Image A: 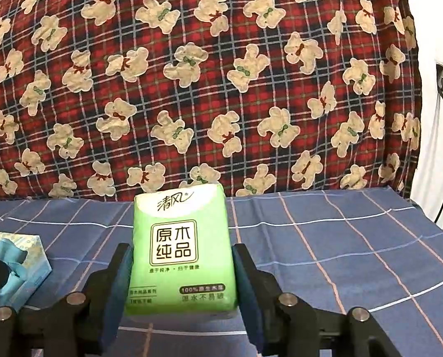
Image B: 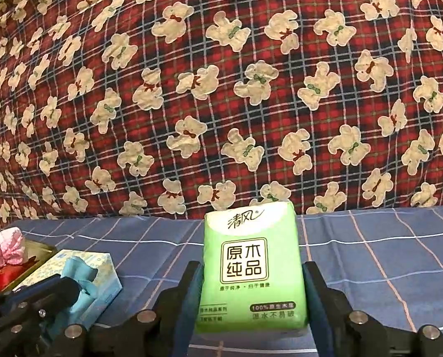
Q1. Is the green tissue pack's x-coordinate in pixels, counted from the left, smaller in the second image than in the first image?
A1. No.

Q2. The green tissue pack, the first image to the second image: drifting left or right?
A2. Right.

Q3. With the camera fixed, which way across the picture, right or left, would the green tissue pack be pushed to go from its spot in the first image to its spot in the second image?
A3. Right.

